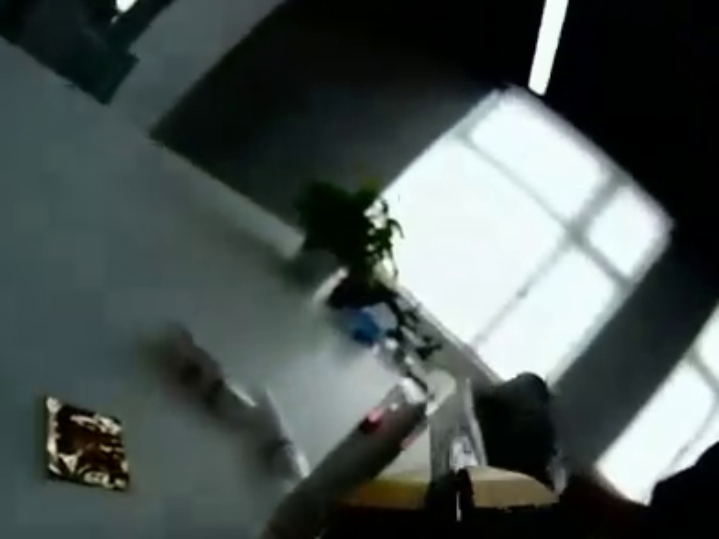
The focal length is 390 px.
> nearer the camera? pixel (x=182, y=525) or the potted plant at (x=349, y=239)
pixel (x=182, y=525)
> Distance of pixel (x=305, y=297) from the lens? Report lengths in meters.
approx. 1.02 metres
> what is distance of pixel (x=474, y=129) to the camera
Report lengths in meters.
approx. 2.63 metres
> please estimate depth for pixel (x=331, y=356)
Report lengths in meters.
approx. 0.77 metres
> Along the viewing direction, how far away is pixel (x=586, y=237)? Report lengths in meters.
approx. 2.35 metres
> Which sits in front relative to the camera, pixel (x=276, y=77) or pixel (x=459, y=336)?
pixel (x=459, y=336)
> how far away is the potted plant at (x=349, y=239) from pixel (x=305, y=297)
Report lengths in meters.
approx. 0.24 metres
